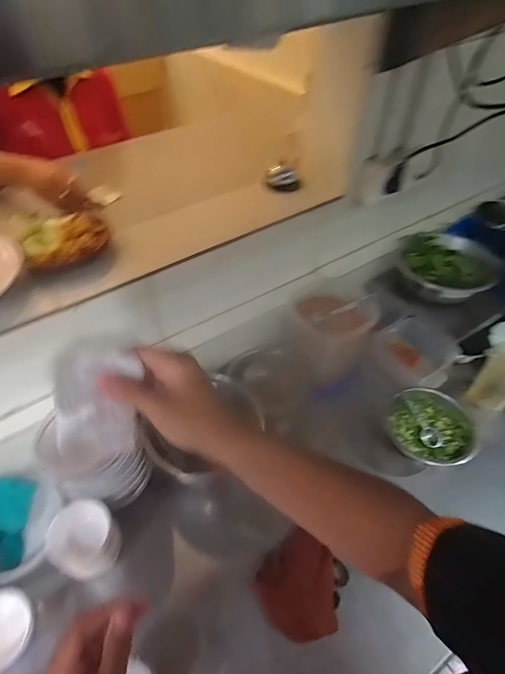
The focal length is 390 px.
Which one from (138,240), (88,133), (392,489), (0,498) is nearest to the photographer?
(392,489)

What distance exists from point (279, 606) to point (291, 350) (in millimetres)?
454

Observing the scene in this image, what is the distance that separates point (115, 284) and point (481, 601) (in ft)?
2.106

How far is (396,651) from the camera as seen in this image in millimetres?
578

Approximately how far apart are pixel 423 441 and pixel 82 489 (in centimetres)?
62.4

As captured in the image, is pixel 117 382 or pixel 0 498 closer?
pixel 117 382

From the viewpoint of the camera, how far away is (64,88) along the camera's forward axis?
0.946m

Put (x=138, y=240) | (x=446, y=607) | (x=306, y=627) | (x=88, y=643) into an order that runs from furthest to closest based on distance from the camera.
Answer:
(x=138, y=240) > (x=306, y=627) > (x=446, y=607) > (x=88, y=643)

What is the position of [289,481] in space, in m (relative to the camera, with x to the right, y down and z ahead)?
(0.036, 0.147, 0.400)

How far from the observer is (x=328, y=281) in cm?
96.0

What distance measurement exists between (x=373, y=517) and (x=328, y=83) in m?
0.719

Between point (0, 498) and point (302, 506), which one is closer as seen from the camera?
point (302, 506)

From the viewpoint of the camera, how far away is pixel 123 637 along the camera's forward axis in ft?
1.033

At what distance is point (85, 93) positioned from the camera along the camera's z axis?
103.8 cm

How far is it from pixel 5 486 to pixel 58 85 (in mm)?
913

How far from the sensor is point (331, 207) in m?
0.864

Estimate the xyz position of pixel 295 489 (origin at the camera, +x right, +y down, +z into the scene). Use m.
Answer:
(0.042, 0.155, 0.400)

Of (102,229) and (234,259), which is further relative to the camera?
(234,259)

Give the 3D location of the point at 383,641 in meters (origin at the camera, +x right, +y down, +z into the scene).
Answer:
(0.191, 0.450, 0.585)

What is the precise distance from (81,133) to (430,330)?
1003mm

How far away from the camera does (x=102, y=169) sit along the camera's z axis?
0.952 metres

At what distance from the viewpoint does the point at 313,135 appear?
0.804 meters

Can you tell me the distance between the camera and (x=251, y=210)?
908 millimetres
